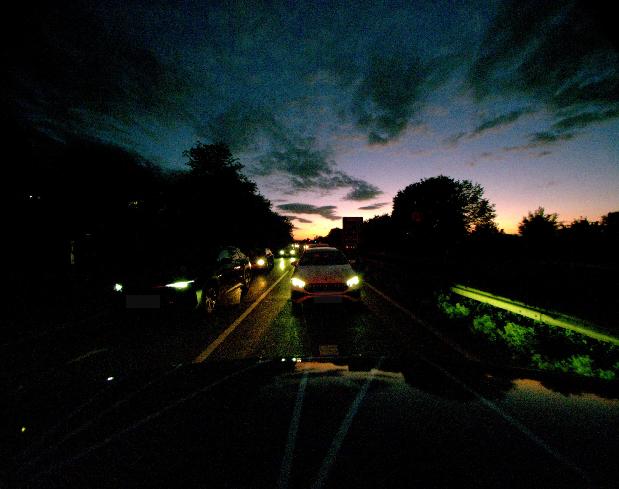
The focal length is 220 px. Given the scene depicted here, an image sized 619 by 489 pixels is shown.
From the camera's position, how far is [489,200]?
3009 cm

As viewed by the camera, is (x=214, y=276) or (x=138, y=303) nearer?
(x=138, y=303)

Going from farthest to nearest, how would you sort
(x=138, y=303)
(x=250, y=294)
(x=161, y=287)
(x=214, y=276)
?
(x=250, y=294), (x=214, y=276), (x=161, y=287), (x=138, y=303)

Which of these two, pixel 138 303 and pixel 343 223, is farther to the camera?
pixel 343 223

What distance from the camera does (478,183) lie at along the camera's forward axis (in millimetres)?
28773

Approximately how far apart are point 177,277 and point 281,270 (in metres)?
9.47

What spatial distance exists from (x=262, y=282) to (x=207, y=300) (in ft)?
17.1

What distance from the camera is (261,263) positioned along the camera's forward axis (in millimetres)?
12751

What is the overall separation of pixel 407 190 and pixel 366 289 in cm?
3455

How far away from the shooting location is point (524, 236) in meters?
29.9

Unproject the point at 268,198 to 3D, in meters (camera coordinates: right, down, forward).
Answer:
(-11.94, -13.86, 61.87)

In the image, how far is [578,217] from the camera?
4945cm

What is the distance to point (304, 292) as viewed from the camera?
16.2 feet

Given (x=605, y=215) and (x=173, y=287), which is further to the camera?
(x=605, y=215)

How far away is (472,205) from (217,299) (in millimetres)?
36043

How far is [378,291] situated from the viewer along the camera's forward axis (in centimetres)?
753

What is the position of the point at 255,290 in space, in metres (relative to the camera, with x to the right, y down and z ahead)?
(-2.11, 1.67, 8.24)

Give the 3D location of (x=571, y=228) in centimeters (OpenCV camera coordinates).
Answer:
(5798, -411, 4826)

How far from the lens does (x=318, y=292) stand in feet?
16.0

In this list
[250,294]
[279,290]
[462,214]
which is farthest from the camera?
[462,214]

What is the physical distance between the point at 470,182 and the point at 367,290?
3030 centimetres

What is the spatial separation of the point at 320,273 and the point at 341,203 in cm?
2125

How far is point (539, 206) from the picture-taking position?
2906cm
